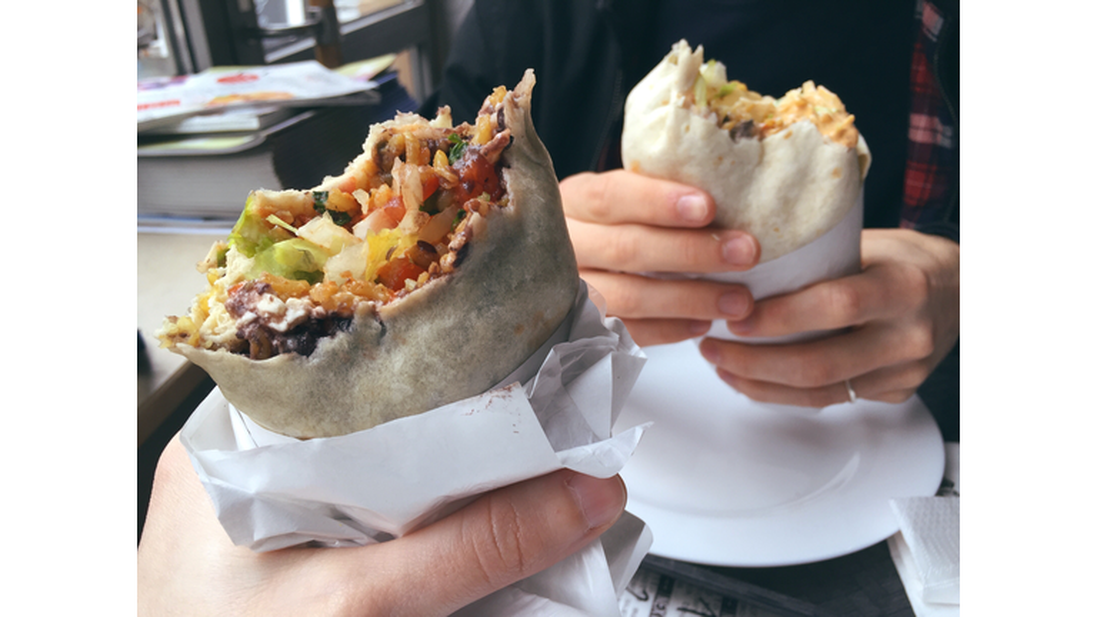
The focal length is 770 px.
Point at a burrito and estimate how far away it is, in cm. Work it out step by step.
Location: (389, 276)
Endpoints: (212, 376), (554, 182)
Apparent span = sqrt((554 - 212)^2 + (376 - 182)^2) = 393 px
True span ≈ 10.0 cm
Distance = focal length * true span / apparent span = 770 * 10.0 / 393 = 19.6 cm
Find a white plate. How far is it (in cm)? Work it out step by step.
Location: (769, 467)
Endpoints: (614, 430), (937, 484)
Apparent span = sqrt((937 - 614)^2 + (484 - 430)^2) = 327 px
True span ≈ 15.2 cm
Distance = focal length * true span / apparent span = 770 * 15.2 / 327 = 35.8 cm
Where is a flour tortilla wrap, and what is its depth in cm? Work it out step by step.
Location: (429, 316)
Endpoints: (274, 430), (560, 207)
Apparent span = sqrt((560 - 274)^2 + (430 - 207)^2) = 363 px
True span ≈ 9.1 cm
Distance = focal length * true span / apparent span = 770 * 9.1 / 363 = 19.3 cm
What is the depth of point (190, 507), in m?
0.23
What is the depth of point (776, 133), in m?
0.33
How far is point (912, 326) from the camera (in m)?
0.40
